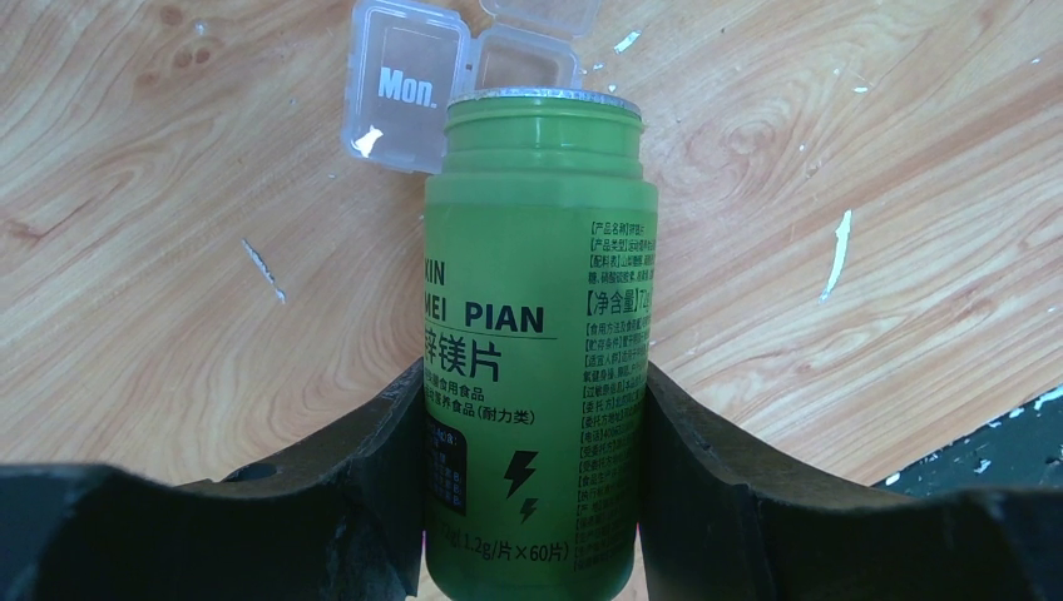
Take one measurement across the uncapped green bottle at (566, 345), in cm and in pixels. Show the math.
True size ≈ 4.5 cm
Endpoints: (424, 344), (646, 347)
Size in the image = √((646 - 424)² + (347 - 344)²) = 222 px
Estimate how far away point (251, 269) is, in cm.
17.0
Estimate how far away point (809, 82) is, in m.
0.171
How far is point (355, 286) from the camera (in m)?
0.176
